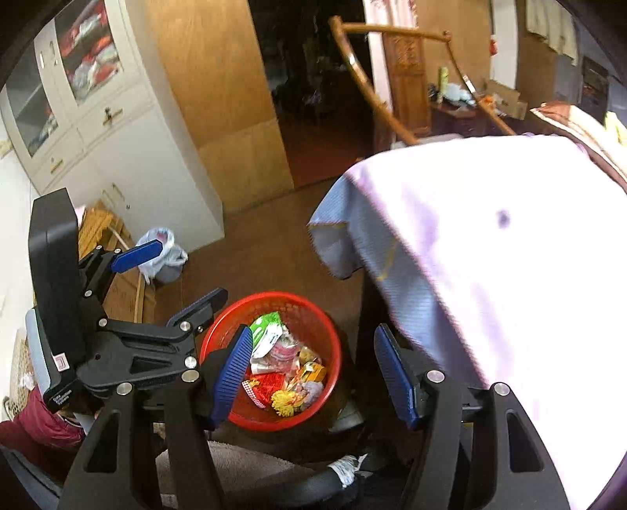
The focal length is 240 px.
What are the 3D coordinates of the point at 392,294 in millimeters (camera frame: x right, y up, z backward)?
(60, -21, -182)

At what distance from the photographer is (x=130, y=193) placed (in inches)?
33.98

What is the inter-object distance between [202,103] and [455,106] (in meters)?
1.726

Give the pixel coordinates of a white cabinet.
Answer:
[118, 137]

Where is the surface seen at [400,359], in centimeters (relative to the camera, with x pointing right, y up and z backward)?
(3.1, -3.4, -8.2)

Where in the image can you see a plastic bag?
(165, 255)

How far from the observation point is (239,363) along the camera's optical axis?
0.308 ft

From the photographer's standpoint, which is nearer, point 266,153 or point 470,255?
point 470,255

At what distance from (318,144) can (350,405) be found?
6.917ft

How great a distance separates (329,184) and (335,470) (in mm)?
1570

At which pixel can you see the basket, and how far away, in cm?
[329, 326], 33.5 cm

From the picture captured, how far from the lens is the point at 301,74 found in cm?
261.6

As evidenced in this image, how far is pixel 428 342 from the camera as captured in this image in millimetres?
146

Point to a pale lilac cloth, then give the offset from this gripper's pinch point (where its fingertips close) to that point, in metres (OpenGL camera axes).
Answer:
(470, 243), offset (0.110, 0.054, -0.018)

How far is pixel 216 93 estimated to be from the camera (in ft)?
3.284

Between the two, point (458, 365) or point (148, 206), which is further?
point (148, 206)

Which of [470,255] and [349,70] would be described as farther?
[349,70]

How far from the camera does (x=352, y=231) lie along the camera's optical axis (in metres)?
0.240

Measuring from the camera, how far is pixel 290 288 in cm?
106.6

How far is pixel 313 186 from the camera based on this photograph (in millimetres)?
1556

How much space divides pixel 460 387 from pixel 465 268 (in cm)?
10.2

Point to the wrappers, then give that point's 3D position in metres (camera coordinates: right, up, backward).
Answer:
[286, 365], at (-0.046, -0.153, -0.359)
